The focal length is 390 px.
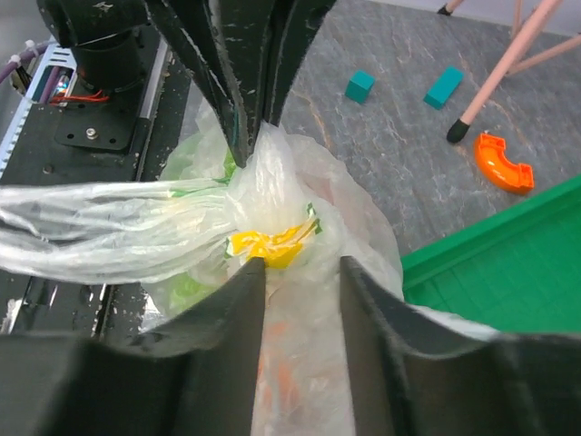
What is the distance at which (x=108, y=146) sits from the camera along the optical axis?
1.297 feet

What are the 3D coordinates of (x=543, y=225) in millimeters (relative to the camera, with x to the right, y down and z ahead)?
(291, 9, 437)

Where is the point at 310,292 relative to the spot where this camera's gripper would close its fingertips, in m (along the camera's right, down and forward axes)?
(0.003, 0.011, 0.001)

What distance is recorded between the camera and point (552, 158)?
19.41 inches

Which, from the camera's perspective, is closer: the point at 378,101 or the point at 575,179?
the point at 575,179

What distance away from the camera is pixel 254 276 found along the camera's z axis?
120 mm

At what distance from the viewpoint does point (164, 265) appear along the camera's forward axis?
188mm

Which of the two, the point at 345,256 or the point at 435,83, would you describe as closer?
the point at 345,256

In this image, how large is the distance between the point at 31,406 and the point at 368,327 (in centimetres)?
6.6

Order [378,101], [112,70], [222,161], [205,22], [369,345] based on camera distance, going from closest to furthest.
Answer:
1. [369,345]
2. [205,22]
3. [222,161]
4. [112,70]
5. [378,101]

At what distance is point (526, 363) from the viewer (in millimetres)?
32

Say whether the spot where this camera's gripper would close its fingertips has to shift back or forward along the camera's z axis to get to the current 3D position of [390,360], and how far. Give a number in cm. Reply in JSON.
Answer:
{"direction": "back", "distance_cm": 8.7}

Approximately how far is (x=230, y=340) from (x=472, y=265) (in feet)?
1.246

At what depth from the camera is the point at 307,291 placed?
0.494ft

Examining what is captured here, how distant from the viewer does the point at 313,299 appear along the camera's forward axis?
5.90 inches

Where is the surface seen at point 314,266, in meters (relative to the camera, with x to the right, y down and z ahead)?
(0.009, 0.019, 0.151)

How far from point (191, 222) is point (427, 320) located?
12.9 cm

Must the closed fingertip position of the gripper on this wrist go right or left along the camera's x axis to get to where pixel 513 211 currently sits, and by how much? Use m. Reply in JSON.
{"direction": "right", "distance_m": 0.209}

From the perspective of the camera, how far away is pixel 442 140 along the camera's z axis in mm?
479

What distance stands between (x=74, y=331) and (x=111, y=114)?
218 millimetres

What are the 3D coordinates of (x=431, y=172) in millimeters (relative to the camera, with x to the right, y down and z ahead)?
(166, -54, 453)

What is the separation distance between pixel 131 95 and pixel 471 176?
15.64 inches

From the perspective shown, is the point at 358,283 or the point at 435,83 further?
the point at 435,83

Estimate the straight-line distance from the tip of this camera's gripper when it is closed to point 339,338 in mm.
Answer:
32

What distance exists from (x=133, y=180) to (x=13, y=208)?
0.202 metres

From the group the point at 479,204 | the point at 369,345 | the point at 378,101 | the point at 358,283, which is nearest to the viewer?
the point at 369,345

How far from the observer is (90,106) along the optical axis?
414 mm
